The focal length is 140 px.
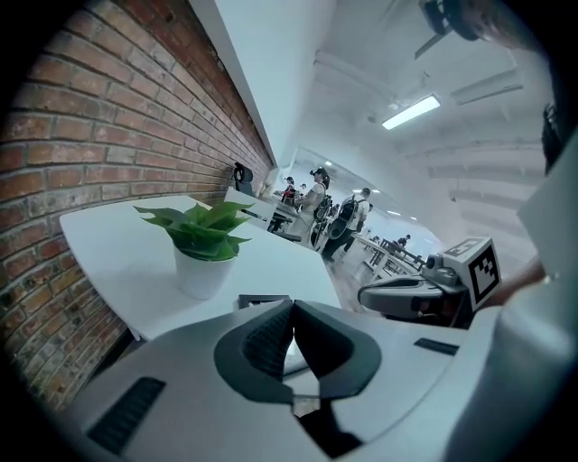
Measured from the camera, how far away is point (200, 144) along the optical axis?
1.982 ft

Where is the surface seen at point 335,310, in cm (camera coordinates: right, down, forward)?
(3.3, 5.8, 9.0)

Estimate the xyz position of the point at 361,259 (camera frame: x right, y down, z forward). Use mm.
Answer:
(2243, 845, 4036)

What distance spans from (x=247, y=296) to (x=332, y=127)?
12.012 feet

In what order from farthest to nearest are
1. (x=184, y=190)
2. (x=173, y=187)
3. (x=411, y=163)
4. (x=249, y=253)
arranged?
(x=411, y=163) > (x=184, y=190) > (x=173, y=187) > (x=249, y=253)

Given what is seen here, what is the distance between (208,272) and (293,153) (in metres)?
3.502

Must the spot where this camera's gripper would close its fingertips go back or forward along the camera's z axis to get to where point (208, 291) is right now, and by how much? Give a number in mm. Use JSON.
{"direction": "forward", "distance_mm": 87}

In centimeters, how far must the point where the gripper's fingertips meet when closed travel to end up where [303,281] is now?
31.6

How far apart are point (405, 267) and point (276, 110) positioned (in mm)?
2916

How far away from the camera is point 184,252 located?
0.493 feet

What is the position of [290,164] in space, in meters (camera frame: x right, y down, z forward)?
(-0.022, -1.706, 3.190)

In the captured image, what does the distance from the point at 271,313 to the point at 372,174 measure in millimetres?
3911

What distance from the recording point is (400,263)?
6.814 feet

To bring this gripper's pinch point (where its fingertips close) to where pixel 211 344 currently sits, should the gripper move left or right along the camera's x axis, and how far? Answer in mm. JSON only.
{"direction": "left", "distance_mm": 46}

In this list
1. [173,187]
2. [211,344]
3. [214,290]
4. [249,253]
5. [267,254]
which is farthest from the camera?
[173,187]

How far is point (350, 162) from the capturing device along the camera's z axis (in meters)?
2.942

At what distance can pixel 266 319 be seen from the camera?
0.266 feet

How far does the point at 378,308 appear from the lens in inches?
5.42

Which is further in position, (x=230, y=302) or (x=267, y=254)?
(x=267, y=254)

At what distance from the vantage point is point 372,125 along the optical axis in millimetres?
2431

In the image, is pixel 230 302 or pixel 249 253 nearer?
pixel 230 302

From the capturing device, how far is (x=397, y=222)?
4163mm

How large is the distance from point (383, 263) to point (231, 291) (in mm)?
3299

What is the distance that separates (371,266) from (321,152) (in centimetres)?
325.4

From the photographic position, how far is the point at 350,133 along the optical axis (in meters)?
2.654

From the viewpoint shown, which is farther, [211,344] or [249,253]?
[249,253]

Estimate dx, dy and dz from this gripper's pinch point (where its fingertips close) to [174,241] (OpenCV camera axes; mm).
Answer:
(-166, -42, 42)
